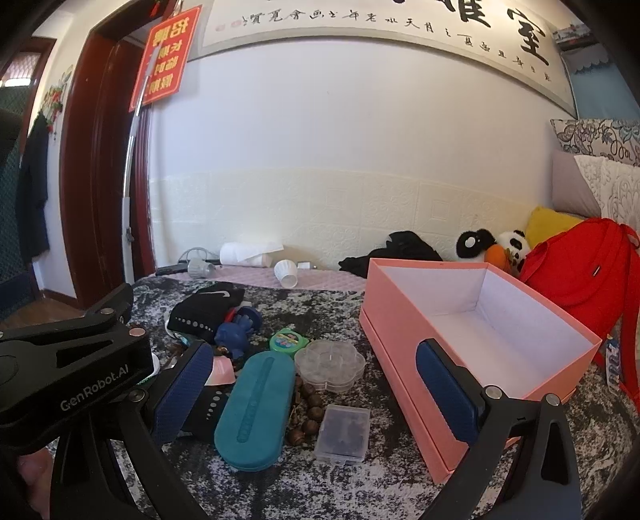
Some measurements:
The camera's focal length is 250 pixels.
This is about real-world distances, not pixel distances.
how far away is the spot at column 219, row 211 from the spot at column 168, row 108 -> Roughly 51.8 cm
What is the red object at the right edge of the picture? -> A backpack
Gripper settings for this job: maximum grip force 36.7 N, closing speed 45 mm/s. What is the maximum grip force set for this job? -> 36.7 N
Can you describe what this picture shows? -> A gripper is held over a black-and-white patterned surface scattered with small items, including an open box, cases and a bag, in a room with calligraphy on the wall.
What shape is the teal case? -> A long rounded rectangle
I need to know which is nearer the camera, the spot at column 413, row 137 or the pink box at column 404, row 320. -> The pink box at column 404, row 320
